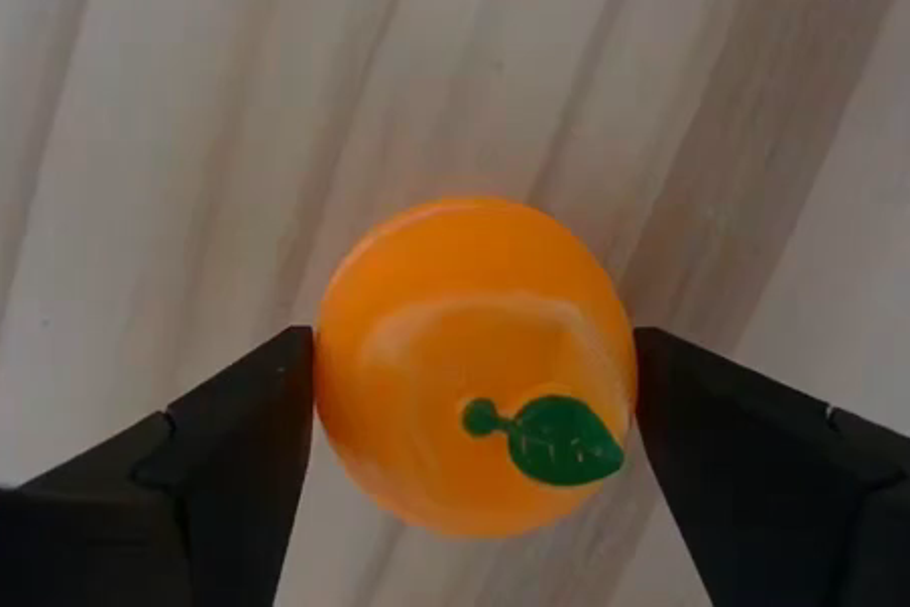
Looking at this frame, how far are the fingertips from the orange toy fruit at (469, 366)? 1.0 inches
